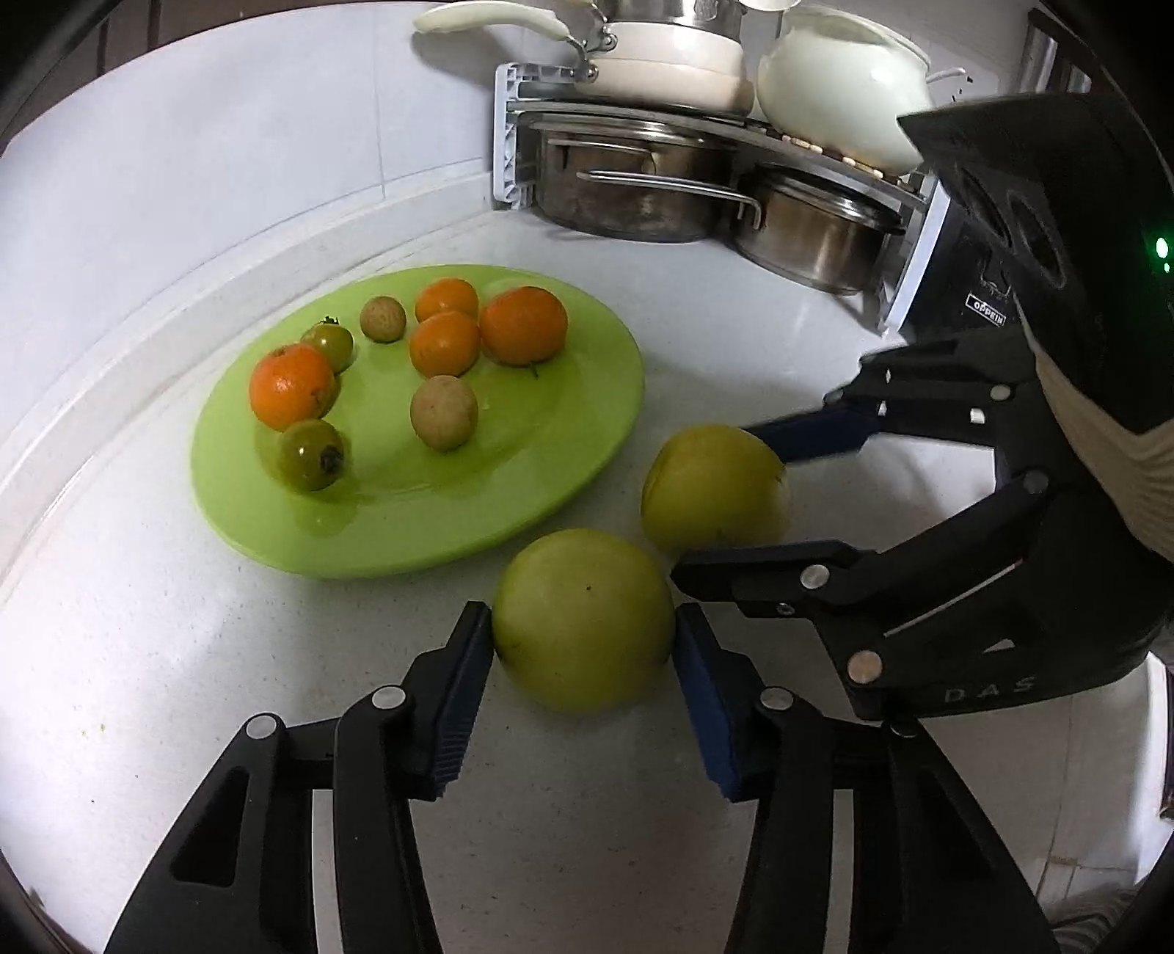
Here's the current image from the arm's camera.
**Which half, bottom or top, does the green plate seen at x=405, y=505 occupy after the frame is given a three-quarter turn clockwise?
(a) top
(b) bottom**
(b) bottom

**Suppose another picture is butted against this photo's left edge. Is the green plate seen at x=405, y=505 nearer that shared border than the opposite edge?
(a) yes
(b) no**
(a) yes

